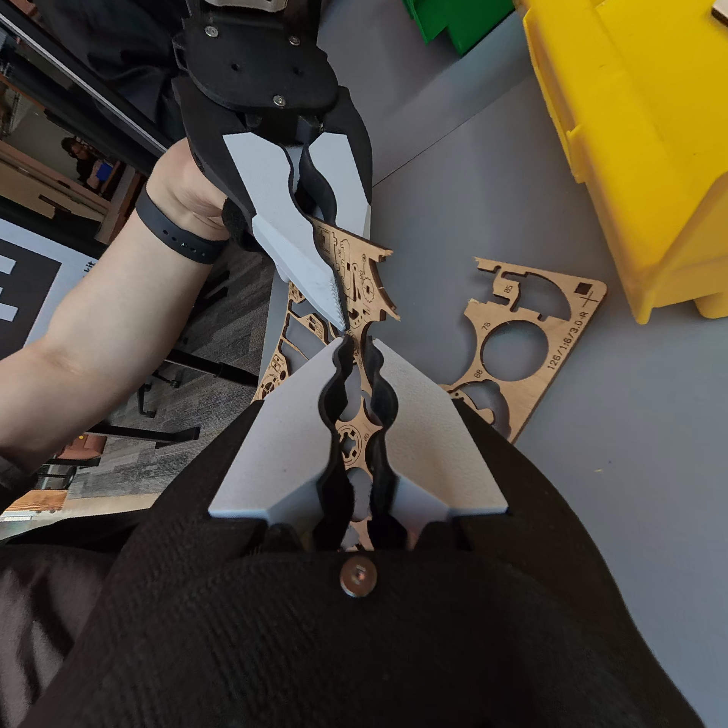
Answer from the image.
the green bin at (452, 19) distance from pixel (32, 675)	564mm.
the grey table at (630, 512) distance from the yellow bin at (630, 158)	105mm.
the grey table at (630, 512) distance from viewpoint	97mm.
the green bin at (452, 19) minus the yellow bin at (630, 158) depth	138mm.
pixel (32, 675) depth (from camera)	222mm.
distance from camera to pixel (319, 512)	72mm.
